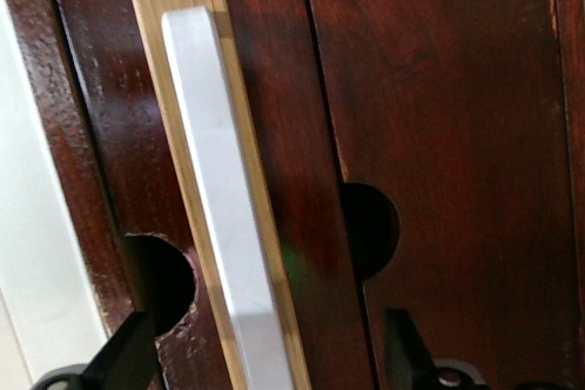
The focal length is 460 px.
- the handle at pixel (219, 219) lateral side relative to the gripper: Left
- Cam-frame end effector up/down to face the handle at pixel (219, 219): Up
